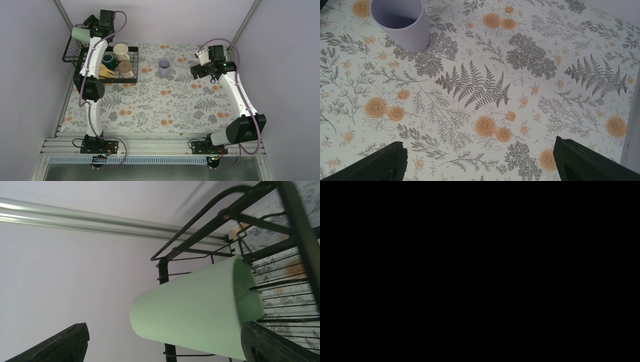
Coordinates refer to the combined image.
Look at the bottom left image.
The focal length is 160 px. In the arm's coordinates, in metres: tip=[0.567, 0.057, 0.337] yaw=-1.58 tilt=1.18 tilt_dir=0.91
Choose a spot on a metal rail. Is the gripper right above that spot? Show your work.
Metal rail: pixel (93, 216)
Where the gripper would land: (219, 323)
Error right in the image ≈ -0.241 m
Error up in the image ≈ 0.179 m
Image right, in the arm's axes = (cos(yaw), sin(yaw)) = (cos(-1.58), sin(-1.58)) = (-0.009, -1.000)
Image up, in the arm's axes = (-sin(yaw), cos(yaw)) = (1.000, -0.009)
Move = error right * image right + error up * image up = -0.241 * (-0.009, -1.000) + 0.179 * (1.000, -0.009) = (0.181, 0.239) m
Goal = tip + move = (0.567, 0.057) + (0.181, 0.239) = (0.748, 0.296) m
Distance to move = sqrt(0.181^2 + 0.239^2) = 0.300 m
Lined up (within 0.02 m)? 0.300 >= 0.02, so no
